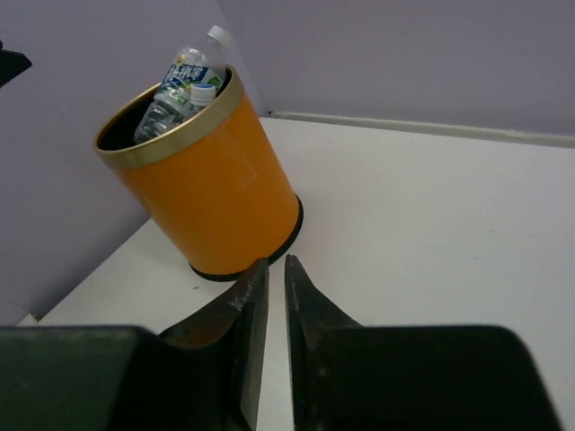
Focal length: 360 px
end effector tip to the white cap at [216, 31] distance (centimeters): 44.3
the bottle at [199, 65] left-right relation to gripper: left
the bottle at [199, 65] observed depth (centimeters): 46.8
